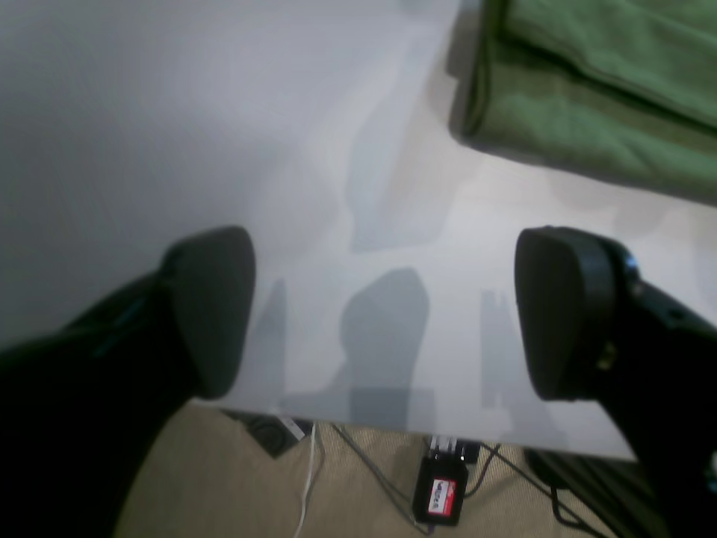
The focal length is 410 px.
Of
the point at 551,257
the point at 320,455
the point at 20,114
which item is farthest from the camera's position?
the point at 320,455

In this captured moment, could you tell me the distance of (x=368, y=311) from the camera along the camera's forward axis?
0.533 ft

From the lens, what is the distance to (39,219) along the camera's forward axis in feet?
0.510

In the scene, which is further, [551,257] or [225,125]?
[225,125]

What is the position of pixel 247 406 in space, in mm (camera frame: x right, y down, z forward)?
(-43, 53, 161)

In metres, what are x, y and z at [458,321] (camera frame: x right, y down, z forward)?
(0.041, 0.022, 0.165)

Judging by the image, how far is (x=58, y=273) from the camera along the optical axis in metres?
0.157

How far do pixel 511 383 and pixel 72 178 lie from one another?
187mm

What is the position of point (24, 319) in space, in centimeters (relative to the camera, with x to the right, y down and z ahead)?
(-12.1, 1.8, 15.7)

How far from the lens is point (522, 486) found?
100.1cm

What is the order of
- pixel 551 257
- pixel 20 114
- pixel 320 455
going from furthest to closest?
1. pixel 320 455
2. pixel 20 114
3. pixel 551 257

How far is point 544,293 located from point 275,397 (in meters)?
0.114

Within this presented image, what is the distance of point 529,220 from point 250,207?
4.43 inches

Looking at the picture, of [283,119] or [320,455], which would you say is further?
[320,455]

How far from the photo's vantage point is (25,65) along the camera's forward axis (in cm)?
15.1

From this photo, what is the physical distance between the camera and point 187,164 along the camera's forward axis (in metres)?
0.156

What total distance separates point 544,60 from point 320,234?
113 millimetres

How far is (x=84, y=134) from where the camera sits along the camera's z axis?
154 millimetres

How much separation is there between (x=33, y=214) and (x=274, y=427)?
897mm

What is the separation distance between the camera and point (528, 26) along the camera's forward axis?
148 millimetres

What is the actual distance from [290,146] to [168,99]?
46 mm

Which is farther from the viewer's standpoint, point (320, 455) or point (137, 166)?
point (320, 455)

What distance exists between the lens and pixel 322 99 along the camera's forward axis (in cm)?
15.7
